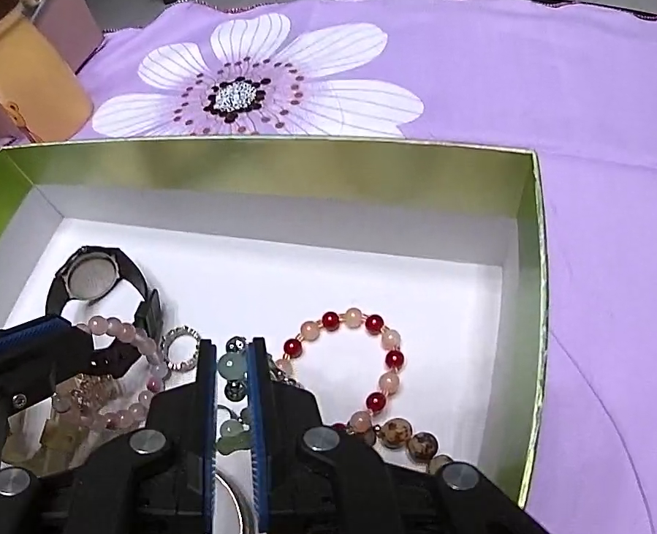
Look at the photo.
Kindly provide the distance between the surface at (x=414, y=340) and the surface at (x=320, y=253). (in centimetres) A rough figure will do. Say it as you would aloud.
Six centimetres
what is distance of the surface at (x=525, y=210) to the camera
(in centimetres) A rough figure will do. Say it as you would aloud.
Fifteen centimetres
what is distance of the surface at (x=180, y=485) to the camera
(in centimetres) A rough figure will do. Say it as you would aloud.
Seven centimetres
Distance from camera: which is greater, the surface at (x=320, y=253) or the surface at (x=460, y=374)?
The surface at (x=320, y=253)
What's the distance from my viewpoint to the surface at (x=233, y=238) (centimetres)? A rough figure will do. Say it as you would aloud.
Twenty-three centimetres
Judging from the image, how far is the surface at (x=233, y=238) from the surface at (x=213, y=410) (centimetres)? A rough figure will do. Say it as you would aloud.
Fifteen centimetres
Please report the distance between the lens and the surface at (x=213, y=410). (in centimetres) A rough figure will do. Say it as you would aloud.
Nine centimetres
